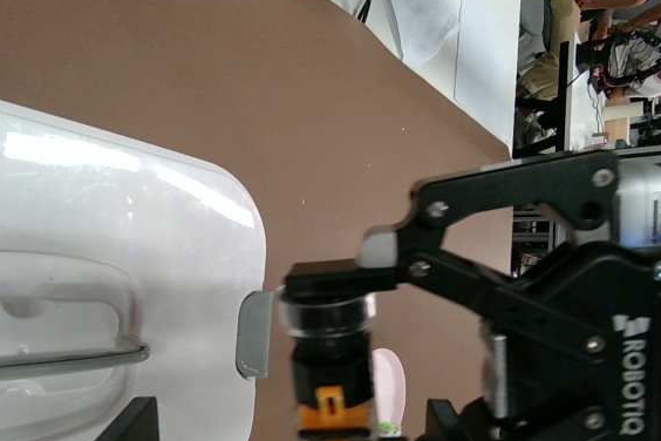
In the wrist camera, up or down from the end effector centerline, how far is the switch at [327, 371]? Measure in cm. A rough figure will do. Just the number. Count up as positive.

2

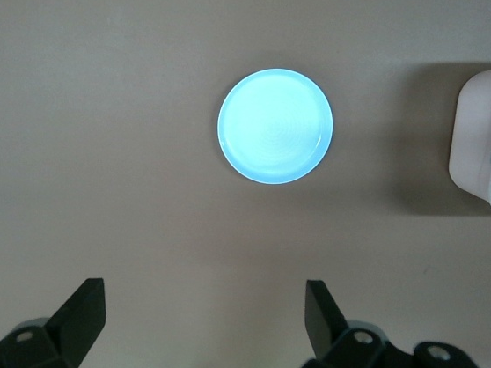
In the wrist camera, up or down from the end effector centerline, how far is the empty light-blue plate at [275, 126]? Measure in cm. A rough figure will do. Just the number. Use signs: + is up.

10

